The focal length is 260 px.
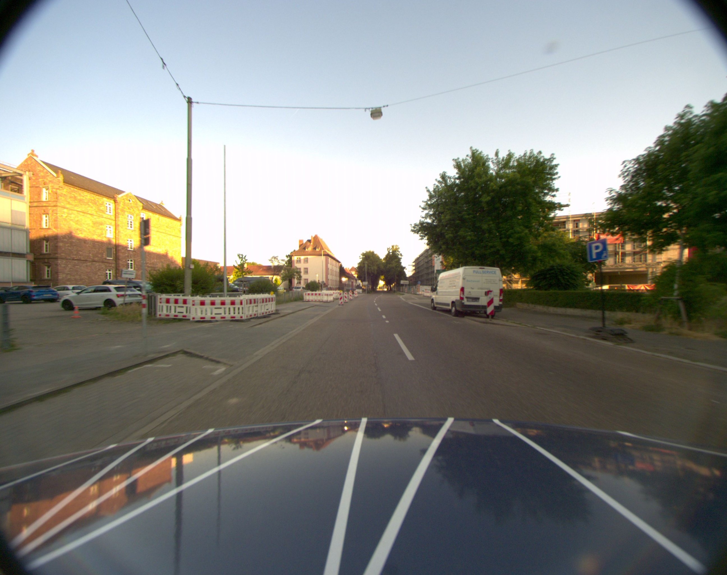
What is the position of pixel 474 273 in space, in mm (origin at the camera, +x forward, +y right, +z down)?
(12071, 5205, -780)

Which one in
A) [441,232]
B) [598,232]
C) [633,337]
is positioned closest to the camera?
[633,337]

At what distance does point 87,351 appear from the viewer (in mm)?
6683

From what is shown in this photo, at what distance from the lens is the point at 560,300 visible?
45.8 ft

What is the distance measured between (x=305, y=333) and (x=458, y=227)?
511 inches

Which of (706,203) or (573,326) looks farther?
(573,326)

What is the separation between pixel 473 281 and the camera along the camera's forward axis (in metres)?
12.0

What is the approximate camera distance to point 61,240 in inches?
1490

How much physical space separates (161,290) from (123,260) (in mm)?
46108

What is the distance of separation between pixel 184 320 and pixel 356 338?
8201 mm

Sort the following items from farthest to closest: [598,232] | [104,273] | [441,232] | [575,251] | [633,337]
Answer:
[104,273] > [575,251] > [441,232] > [598,232] > [633,337]

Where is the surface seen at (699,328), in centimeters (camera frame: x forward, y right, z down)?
(757, 991, 114)

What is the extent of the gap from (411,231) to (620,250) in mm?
42409

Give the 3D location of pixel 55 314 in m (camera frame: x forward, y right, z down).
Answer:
(13.62, -16.50, 1.26)

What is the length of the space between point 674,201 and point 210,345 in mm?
14804

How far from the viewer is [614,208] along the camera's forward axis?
829 cm

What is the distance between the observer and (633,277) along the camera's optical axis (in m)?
43.3

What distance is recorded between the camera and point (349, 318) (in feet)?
45.8

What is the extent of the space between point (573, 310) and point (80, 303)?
87.2 feet

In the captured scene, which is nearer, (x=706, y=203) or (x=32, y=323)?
(x=706, y=203)

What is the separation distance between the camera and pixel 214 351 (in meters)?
6.87

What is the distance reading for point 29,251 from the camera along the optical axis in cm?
3438
